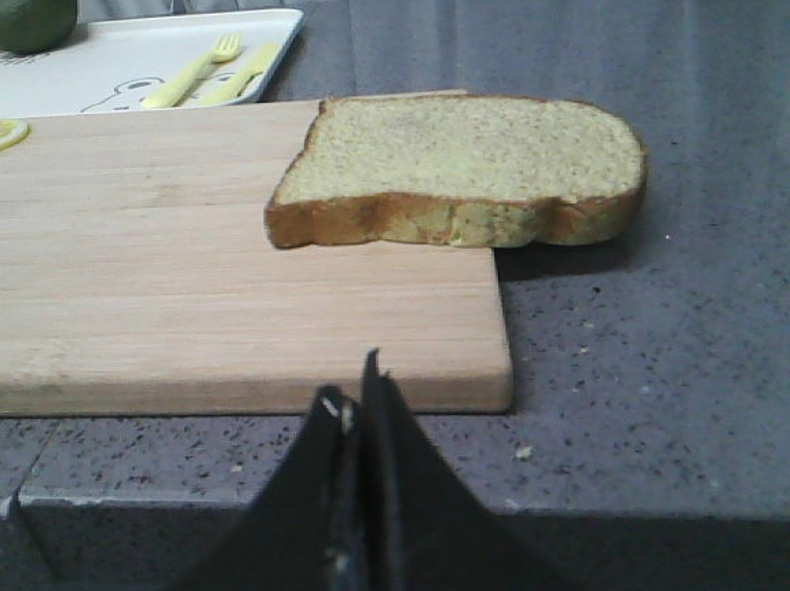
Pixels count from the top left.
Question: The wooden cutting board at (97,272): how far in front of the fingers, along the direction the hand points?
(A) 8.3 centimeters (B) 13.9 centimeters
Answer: B

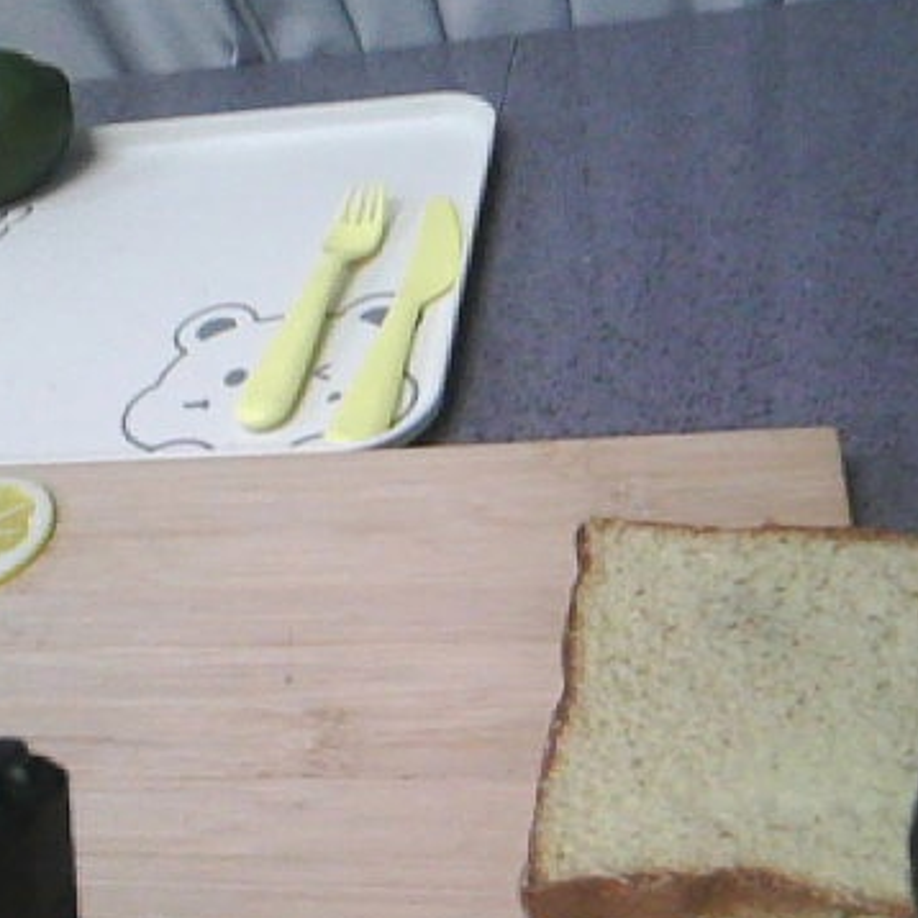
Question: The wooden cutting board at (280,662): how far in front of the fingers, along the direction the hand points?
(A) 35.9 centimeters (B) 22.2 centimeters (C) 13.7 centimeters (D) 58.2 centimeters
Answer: B

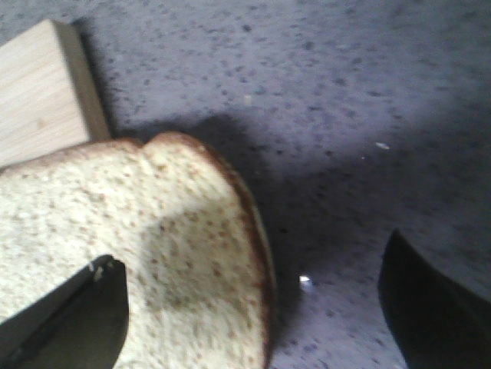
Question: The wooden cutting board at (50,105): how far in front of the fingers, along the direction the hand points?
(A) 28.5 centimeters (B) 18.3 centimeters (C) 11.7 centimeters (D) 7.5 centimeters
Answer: D

